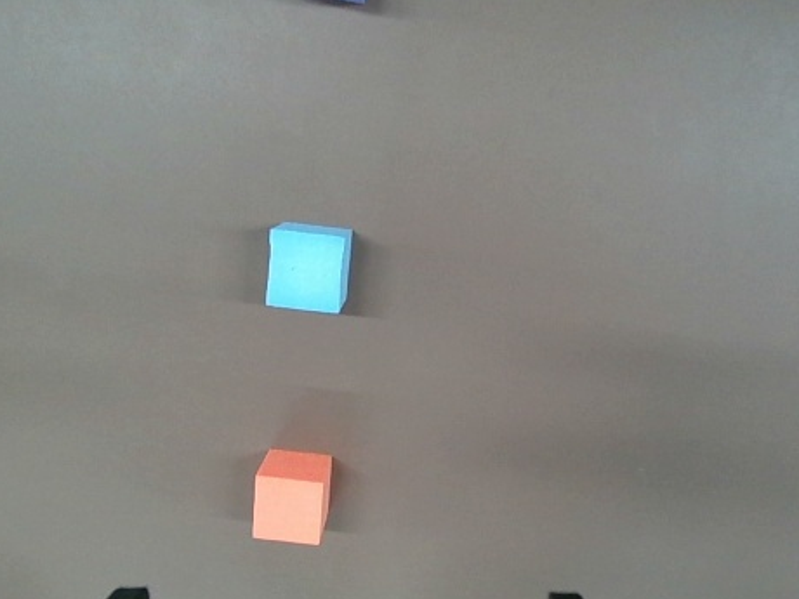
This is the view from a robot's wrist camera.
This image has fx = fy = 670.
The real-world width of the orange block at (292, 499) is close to 65 millimetres.
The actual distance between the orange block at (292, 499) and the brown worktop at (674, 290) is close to 381 millimetres.
